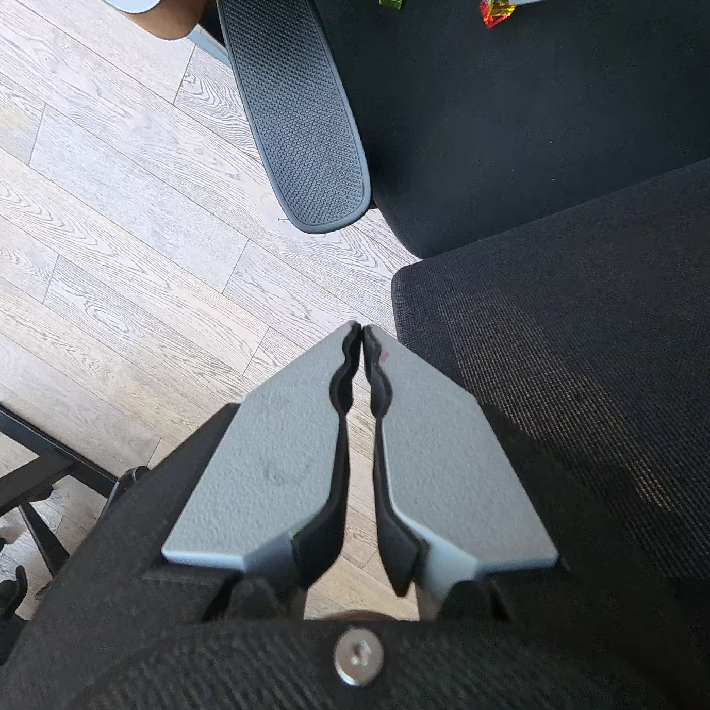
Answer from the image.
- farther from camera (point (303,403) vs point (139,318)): point (139,318)
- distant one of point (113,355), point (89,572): point (113,355)
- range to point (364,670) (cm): 4.9
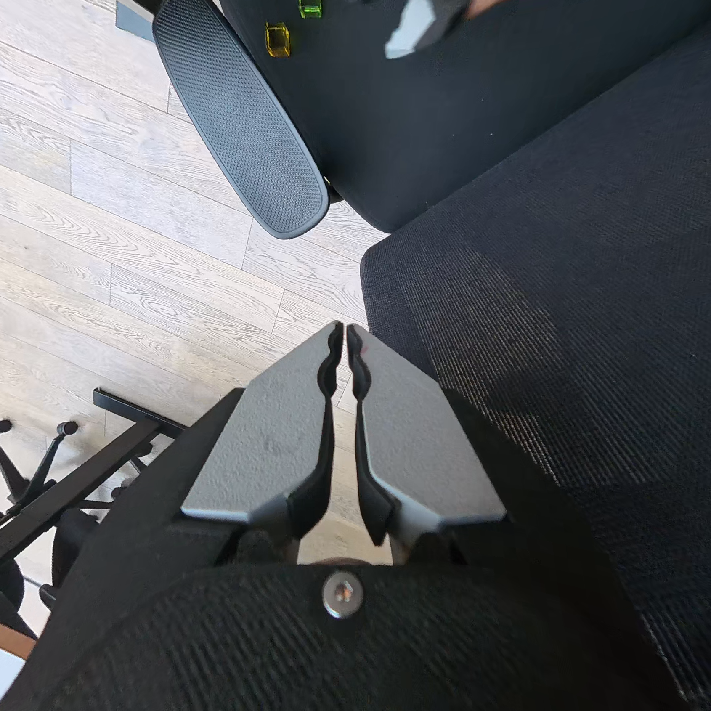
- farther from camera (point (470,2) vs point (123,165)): point (123,165)
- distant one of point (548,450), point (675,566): point (548,450)
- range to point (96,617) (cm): 4.9
